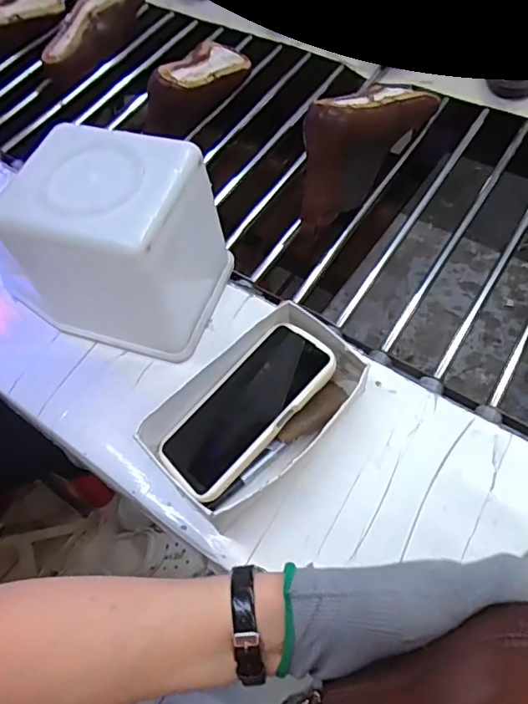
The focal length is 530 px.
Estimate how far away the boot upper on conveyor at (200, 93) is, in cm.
75.1
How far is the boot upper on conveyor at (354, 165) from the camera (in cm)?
65.0
